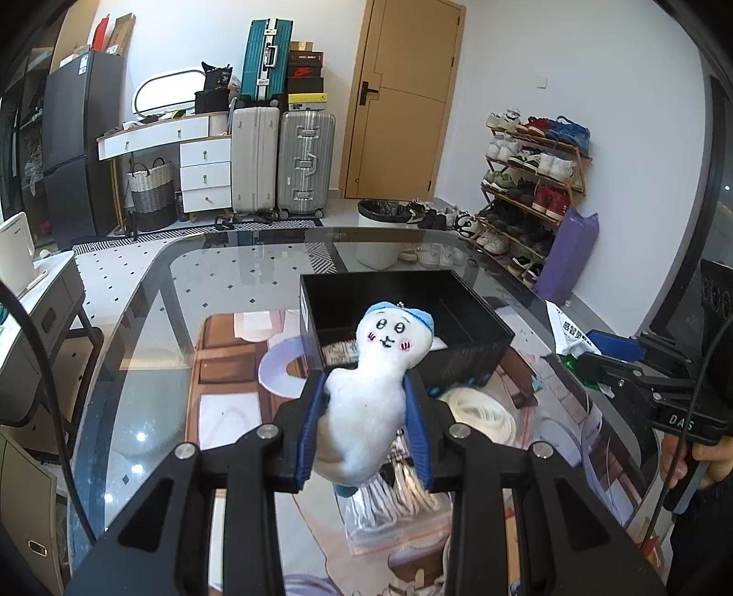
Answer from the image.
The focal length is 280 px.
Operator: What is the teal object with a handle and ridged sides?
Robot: It is a teal hard-shell suitcase.
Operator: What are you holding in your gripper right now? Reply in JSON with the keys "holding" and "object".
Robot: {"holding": true, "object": "white plush doll"}
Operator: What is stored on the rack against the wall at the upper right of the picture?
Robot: Pairs of shoes
Operator: Judging from the image, how far is the black box seen at (463, 355) from the white plush doll seen at (374, 385), in centimetres?
Robot: 13.7 cm
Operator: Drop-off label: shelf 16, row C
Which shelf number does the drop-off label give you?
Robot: Shelf 16
